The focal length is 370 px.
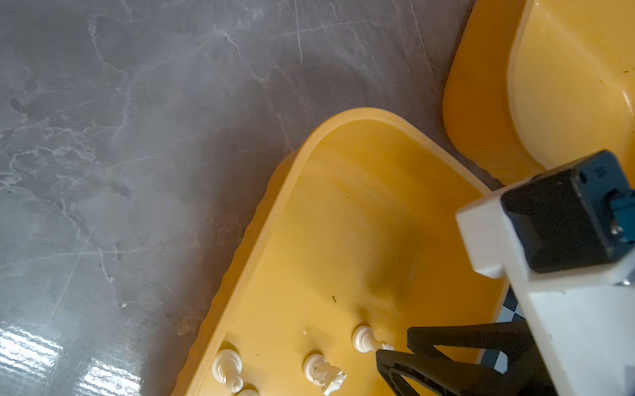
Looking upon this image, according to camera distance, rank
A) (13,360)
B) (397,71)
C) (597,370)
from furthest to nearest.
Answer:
(397,71) → (13,360) → (597,370)

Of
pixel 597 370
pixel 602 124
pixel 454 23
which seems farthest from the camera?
pixel 602 124

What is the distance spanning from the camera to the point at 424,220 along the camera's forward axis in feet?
0.927

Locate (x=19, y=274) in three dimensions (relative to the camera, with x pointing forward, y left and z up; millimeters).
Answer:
(173, 161, -38)

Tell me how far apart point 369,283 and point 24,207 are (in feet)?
0.731

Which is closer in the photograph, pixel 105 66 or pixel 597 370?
pixel 597 370

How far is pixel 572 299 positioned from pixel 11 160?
259 millimetres

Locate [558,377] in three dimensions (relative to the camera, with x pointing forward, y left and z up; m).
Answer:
(0.141, -0.085, -0.061)

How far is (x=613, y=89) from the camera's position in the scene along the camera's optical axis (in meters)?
0.402

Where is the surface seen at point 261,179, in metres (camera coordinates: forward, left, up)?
(0.240, 0.038, 0.011)

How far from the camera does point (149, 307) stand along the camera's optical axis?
20.4cm

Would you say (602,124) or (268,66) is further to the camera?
(602,124)

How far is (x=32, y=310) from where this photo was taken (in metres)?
0.175

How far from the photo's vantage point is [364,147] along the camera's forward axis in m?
0.228

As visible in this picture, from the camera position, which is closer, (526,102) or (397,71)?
(397,71)

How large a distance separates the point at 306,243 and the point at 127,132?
0.129 m

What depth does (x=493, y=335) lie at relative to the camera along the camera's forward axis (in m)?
0.202

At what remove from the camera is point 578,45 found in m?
0.374

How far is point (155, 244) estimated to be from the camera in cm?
20.7

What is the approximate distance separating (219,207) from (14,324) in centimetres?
12.9

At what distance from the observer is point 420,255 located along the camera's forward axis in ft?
0.947

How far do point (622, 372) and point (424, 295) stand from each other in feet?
0.436
